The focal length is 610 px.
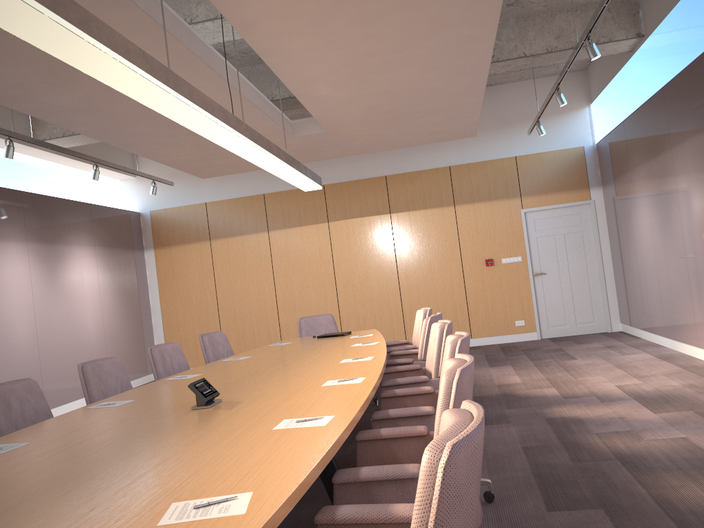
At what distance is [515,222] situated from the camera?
33.0ft

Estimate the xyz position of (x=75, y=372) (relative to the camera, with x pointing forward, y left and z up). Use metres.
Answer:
(8.68, 3.94, -1.54)

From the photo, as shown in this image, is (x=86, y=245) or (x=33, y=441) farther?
(x=86, y=245)

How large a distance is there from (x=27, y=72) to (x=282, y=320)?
6802 mm

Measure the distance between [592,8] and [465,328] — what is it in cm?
513

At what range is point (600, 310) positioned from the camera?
9.88 m

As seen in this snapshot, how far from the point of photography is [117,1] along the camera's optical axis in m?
3.54

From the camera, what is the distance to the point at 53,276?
848 cm

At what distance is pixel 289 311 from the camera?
10.6 m

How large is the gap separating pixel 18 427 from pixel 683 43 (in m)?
6.68

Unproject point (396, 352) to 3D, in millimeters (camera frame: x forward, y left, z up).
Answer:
(5645, -411, -818)

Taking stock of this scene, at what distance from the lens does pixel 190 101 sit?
11.1 feet

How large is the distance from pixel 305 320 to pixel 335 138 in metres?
2.29

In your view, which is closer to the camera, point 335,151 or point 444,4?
point 444,4

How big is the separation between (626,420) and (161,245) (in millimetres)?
8580

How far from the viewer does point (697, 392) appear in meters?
5.27

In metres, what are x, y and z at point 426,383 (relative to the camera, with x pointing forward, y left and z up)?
(4.12, -0.50, -0.81)

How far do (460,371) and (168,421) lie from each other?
4.99ft

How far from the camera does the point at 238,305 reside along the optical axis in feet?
35.4

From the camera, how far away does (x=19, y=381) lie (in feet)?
12.9

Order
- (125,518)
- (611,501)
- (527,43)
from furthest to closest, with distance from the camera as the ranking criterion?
(527,43) → (611,501) → (125,518)

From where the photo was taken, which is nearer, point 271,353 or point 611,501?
point 611,501

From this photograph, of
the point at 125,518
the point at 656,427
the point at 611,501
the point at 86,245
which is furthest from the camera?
the point at 86,245
